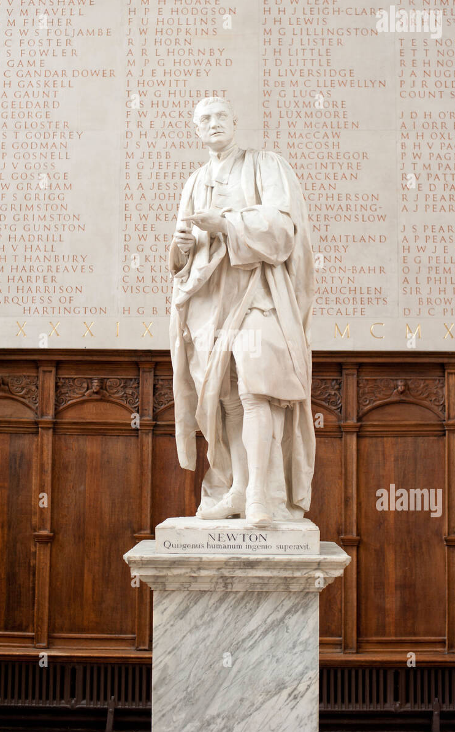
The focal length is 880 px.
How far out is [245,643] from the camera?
134 inches

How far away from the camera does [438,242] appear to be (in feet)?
21.7

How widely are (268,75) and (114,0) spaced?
1341 millimetres

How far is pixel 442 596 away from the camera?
6198 millimetres

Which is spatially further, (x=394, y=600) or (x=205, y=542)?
(x=394, y=600)

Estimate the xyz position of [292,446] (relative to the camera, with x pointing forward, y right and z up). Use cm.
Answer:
(371, 28, -34)

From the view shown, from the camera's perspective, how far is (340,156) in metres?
6.69

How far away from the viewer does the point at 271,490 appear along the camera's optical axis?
12.0 feet

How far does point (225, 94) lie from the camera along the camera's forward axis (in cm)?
674

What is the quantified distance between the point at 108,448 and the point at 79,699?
1734 millimetres

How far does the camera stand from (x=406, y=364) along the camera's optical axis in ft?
21.0

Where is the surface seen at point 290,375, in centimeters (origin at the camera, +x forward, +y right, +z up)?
(357, 26, -4)

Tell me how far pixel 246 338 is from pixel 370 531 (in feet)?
10.2

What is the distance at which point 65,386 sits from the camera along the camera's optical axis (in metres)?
6.46

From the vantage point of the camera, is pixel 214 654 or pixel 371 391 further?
pixel 371 391

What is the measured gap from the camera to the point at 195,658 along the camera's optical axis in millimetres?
3403

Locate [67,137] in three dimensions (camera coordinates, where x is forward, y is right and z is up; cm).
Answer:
(672, -122, 175)

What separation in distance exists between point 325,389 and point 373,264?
102cm

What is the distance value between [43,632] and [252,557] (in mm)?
3314

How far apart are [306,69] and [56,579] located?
425cm
